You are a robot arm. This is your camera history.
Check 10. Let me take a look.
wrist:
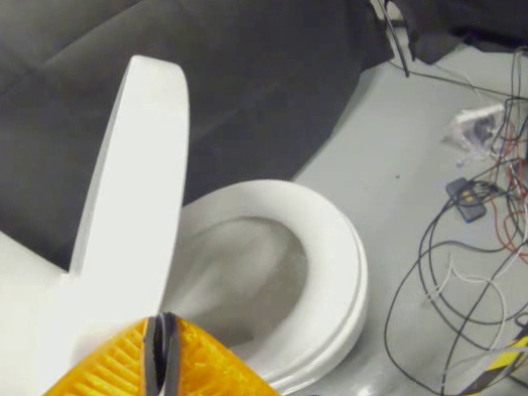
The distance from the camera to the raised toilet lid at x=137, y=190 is 13 cm.
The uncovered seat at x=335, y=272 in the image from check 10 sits 33 cm from the camera.
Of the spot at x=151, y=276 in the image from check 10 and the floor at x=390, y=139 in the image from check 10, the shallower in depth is the spot at x=151, y=276 in the image from check 10.
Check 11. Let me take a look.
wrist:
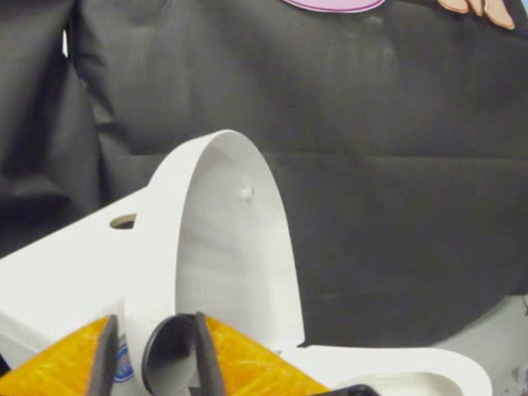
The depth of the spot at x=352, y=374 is 43 cm.
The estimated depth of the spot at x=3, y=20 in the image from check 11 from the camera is 30 cm.
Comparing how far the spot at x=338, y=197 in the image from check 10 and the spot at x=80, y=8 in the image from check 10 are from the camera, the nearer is the spot at x=80, y=8 in the image from check 10.
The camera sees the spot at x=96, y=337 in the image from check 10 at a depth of 12 cm.
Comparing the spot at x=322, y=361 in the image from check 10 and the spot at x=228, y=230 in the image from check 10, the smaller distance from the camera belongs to the spot at x=322, y=361 in the image from check 10.
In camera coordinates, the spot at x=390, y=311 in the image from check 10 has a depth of 65 cm.
